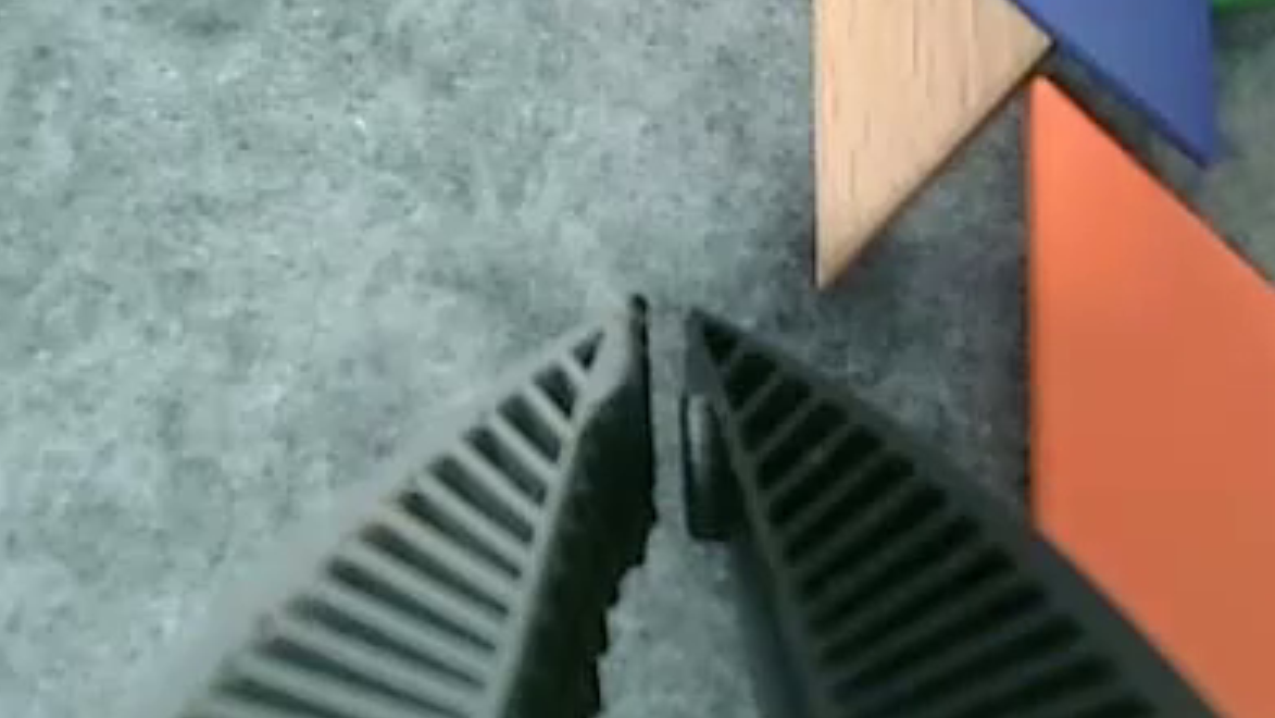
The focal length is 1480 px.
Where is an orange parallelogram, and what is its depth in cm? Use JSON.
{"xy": [1169, 373], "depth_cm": 12.8}
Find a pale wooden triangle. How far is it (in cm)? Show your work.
Position in the image: (921, 44)
Opposite edges: (816, 58), (1044, 54)
Apparent size = √((1044 − 816)² + (58 − 54)²) = 228 px
Physical size ≈ 2.1 cm
Distance from the camera = focal length × physical size ÷ apparent size = 1480 × 2.1 ÷ 228 = 13.6 cm
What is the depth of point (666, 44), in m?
0.146
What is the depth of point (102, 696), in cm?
13.4
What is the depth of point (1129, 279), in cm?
13.0
